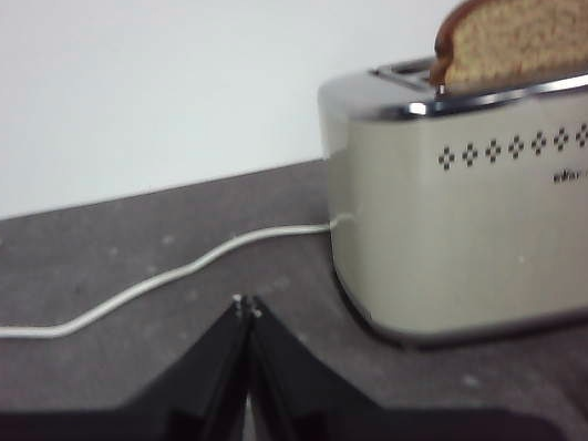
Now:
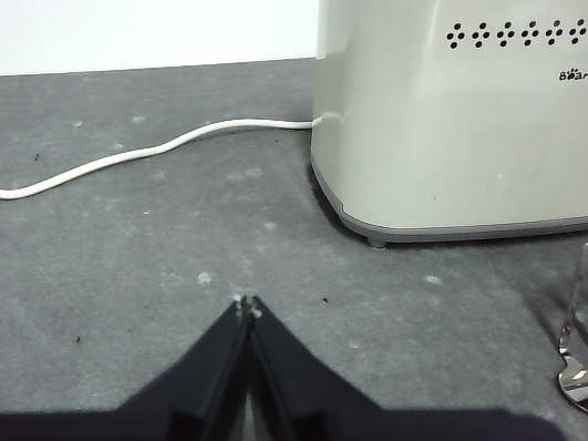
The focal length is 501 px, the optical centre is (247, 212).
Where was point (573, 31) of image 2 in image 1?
[556, 140]
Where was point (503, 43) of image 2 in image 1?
[492, 159]
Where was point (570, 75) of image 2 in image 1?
[564, 177]
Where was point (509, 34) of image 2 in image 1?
[497, 151]
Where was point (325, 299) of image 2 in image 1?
hidden
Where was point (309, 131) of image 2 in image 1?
[329, 236]
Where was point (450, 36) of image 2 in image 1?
[441, 159]
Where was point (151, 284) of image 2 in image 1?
hidden
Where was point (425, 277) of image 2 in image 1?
[463, 379]
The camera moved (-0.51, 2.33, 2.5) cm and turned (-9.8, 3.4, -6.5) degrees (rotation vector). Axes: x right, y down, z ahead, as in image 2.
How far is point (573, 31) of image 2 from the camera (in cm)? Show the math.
In image 1: (556, 140)
Lens distortion: small
Corrected for the turn = (556, 140) rotated by (9.8, -3.4, 6.5) degrees = (537, 88)
Disparity in y = 88 − 31 = 57 px
Pixels from centre = 88 − 212 = -124 px
Depth = (focal length × move down − pixels from centre × move ahead) ÷ disparity = (501 × 2.33 − (-124) × 2.5) ÷ 57 = (1167.33 − (-310)) ÷ 57 = 1477.33 ÷ 57 = 25.9 cm
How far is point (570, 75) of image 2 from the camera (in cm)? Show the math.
In image 1: (564, 177)
Lens distortion: small
Corrected for the turn = (564, 177) rotated by (9.8, -3.4, 6.5) degrees = (536, 126)
Disparity in y = 126 − 75 = 51 px
Pixels from centre = 126 − 212 = -86 px
Depth = (focal length × move down − pixels from centre × move ahead) ÷ disparity = (501 × 2.33 − (-86) × 2.5) ÷ 51 = (1167.33 − (-215)) ÷ 51 = 1382.33 ÷ 51 = 27.1 cm
